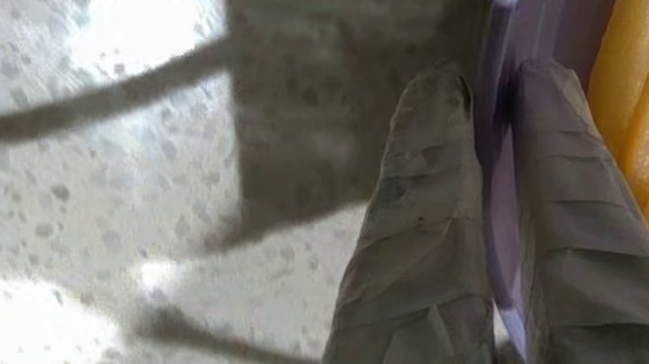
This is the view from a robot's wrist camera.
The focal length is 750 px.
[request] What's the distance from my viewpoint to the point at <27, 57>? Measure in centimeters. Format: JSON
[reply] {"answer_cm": 14.7}
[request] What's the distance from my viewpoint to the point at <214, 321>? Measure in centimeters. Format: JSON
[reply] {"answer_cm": 17.5}
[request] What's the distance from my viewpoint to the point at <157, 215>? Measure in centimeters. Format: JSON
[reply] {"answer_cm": 16.2}
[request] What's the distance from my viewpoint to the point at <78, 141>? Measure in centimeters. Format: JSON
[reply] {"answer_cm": 15.5}
